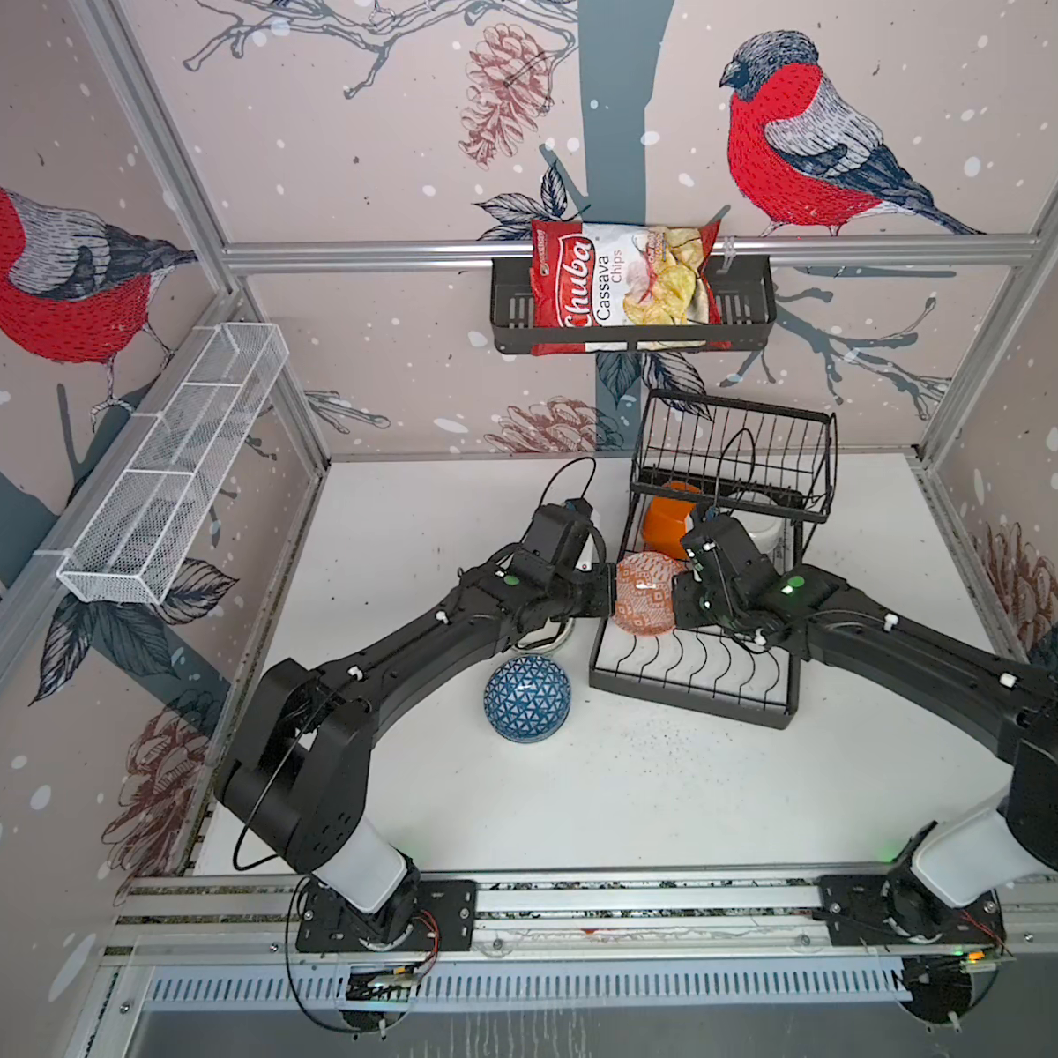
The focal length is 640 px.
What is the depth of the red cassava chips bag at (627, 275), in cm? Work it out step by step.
Endpoints: (627, 220), (627, 330)
Physical size: about 14.3 cm
Apparent size = 330 - 220 = 110 px
Distance from the camera = focal length * physical size / apparent size = 640 * 14.3 / 110 = 83.2 cm
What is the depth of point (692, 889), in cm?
78.0
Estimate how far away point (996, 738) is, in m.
0.47
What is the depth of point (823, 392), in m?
1.19
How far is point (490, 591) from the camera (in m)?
0.62
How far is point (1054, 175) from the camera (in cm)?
88.2
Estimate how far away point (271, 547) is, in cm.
113.8
